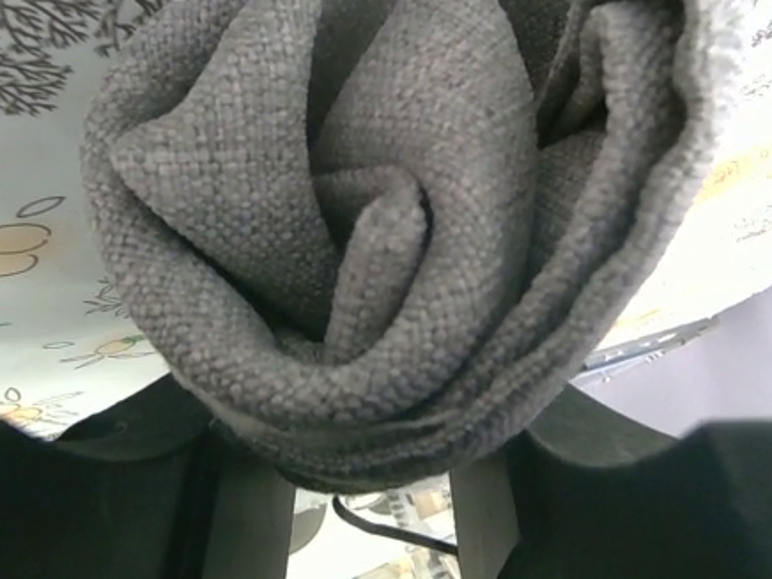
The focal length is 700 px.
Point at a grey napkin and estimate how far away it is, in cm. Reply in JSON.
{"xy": [397, 158], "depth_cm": 7.2}
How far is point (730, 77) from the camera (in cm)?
6.0
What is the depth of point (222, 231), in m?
0.070
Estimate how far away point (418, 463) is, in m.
0.069
